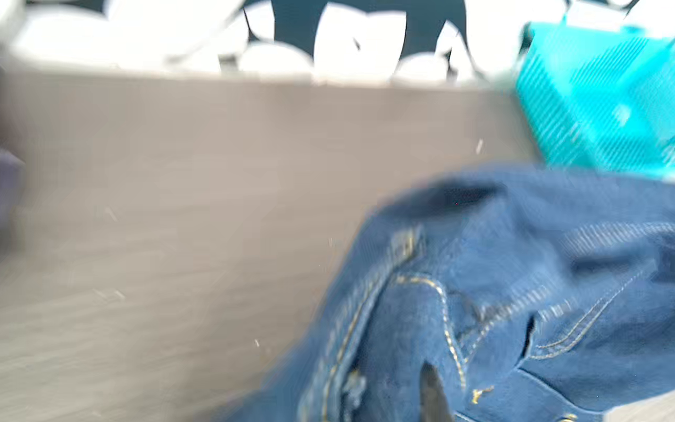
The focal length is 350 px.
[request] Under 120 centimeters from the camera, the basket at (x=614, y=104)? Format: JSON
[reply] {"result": true}
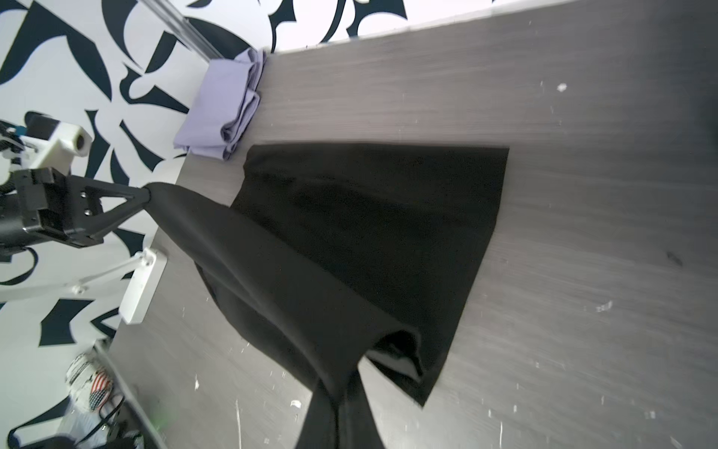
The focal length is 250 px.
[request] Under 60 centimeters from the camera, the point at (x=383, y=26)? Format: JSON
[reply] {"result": true}
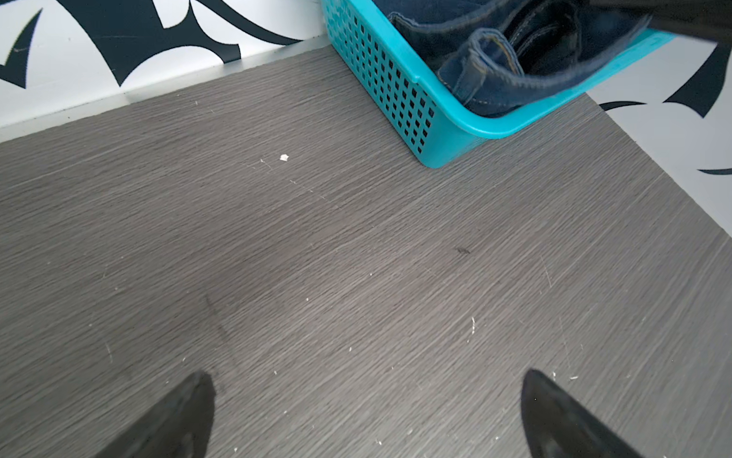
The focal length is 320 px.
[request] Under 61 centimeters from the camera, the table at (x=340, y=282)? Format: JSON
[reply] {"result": true}
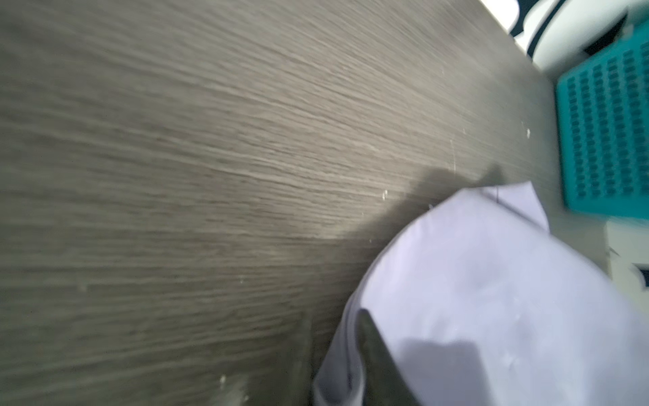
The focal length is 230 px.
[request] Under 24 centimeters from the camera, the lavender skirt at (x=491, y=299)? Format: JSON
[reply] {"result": true}
